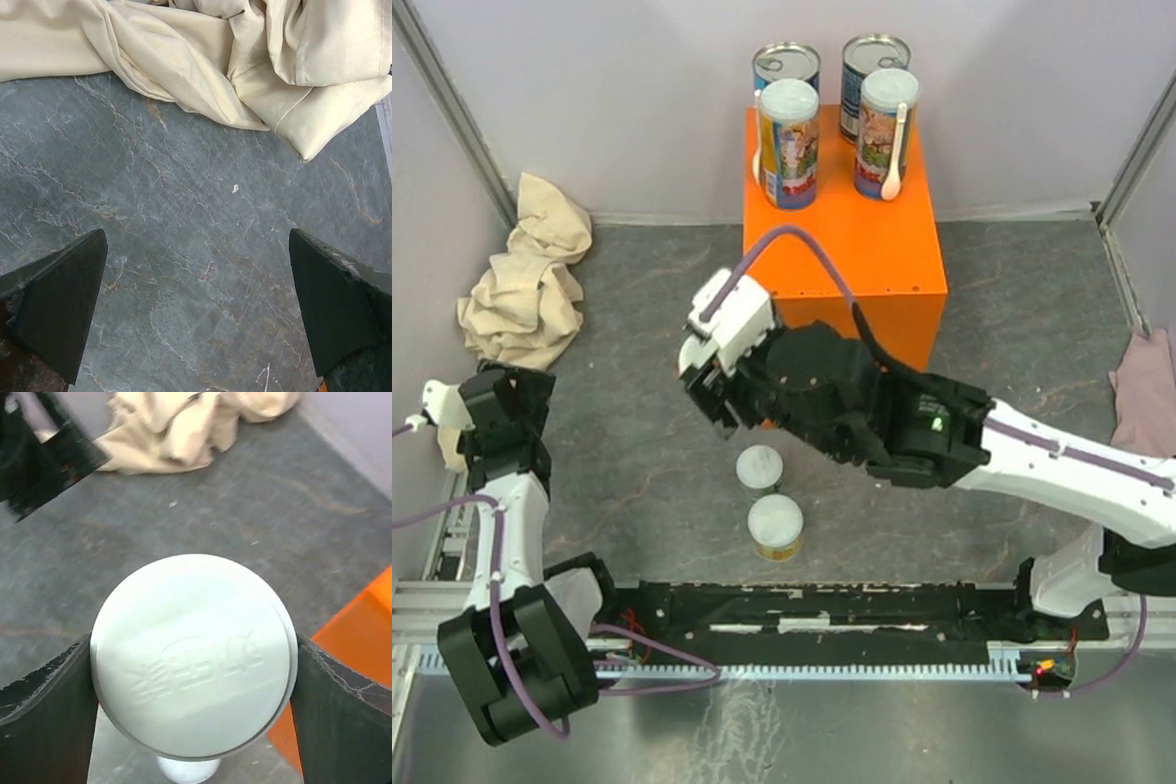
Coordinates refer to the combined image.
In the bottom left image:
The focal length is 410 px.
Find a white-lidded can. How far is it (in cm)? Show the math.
Location: (192, 652)
Opposite edges: (101, 706), (285, 608)
Size in pixels = sqrt((285 - 101)**2 + (706 - 608)**2) = 208 px
Physical size ~ 6.7 cm
Distance = focal length * physical size / size in pixels = 410 * 6.7 / 208 = 13.2 cm
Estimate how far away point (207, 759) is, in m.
0.132
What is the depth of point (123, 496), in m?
0.651
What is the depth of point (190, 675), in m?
0.130
